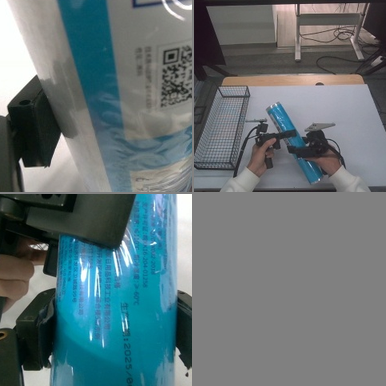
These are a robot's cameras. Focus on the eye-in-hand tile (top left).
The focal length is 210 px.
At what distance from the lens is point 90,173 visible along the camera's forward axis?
92 mm

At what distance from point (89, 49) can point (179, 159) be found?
58mm

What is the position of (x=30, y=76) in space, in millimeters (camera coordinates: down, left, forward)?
(-20, 67, 231)

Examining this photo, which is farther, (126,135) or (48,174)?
(48,174)

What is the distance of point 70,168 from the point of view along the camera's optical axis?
0.23 meters

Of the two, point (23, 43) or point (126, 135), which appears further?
point (23, 43)

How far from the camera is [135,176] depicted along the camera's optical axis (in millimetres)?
84

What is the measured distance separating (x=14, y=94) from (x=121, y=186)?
0.478ft

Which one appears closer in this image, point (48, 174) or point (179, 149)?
point (179, 149)

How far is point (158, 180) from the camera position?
0.287ft

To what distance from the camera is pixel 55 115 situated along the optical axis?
0.288ft

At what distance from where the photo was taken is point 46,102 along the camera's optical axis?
0.282ft

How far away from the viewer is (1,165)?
0.06 meters

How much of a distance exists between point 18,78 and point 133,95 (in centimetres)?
17.7

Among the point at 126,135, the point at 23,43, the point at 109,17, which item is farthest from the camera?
the point at 23,43

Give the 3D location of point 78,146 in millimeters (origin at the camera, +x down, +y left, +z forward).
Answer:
(20, 6, 83)

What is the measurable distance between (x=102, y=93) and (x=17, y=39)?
0.674 feet

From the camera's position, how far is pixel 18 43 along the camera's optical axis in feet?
0.78

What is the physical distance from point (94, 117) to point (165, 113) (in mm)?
22

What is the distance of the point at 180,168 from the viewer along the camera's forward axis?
0.09 metres

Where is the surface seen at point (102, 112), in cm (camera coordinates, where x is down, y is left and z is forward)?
(0.5, -0.2, 6.4)

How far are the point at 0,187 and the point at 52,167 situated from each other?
0.16 metres

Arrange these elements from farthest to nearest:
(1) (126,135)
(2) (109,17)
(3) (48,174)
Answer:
(3) (48,174)
(1) (126,135)
(2) (109,17)
